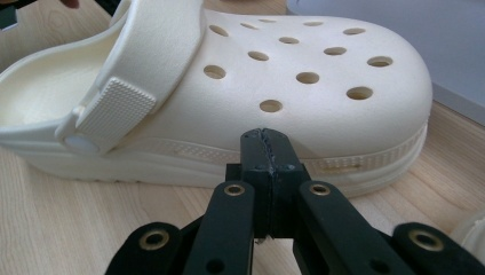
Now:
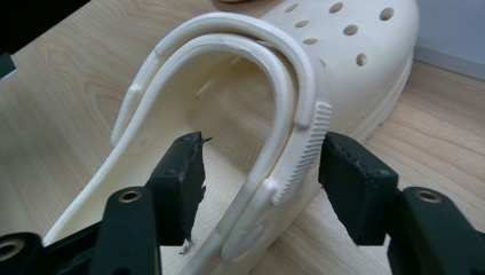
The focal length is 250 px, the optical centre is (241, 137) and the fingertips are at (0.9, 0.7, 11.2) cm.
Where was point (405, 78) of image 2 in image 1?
[348, 89]
